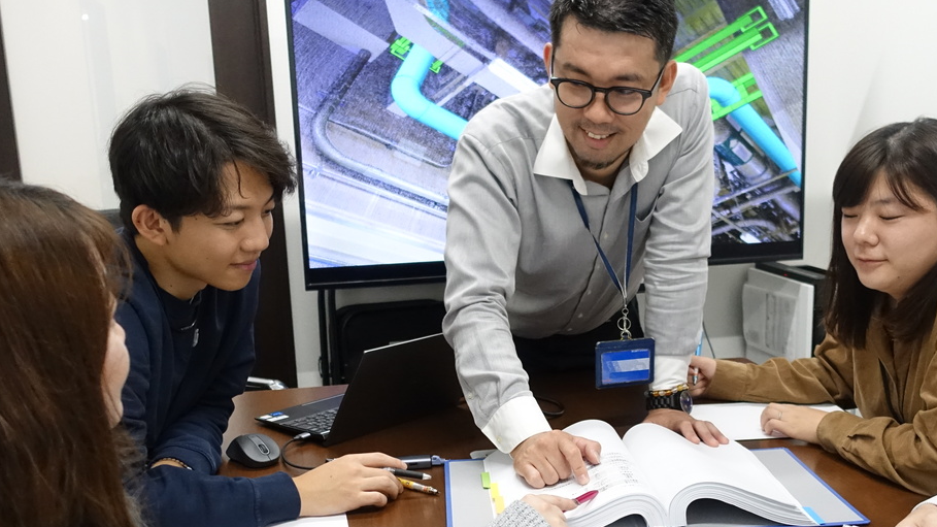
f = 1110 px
Depth of the man wearing glasses from the viewer (metres)? Reply in plain English.
The man wearing glasses sits about 1.7 m away.
how much further back is the spot at pixel column 893, row 237 compared to the book page @ column 708, row 475
Report lengths in metres. Reply in plain English.
Roughly 0.2 m.
How far away from the viewer does the open book sit (metres)? Reply in plain English.
Depth: 1.2 m.
Which is the more distant of the spot at pixel column 187, row 193 and the spot at pixel column 13, row 290? Reply in plain English.
The spot at pixel column 187, row 193 is farther.
From the open book @ column 680, row 487, how far is the man wearing glasses @ column 584, row 219 (metres)? Reply in plain English.
0.6 m or so.
Guess how far the laptop computer is from the lens. Report lengths in metres. Reply in plain English.
Looks like 1.5 m.
Along the viewing direction, how far away is the spot at pixel column 929, row 266 (metres)? Reply in plain English.
Its depth is about 1.4 m.
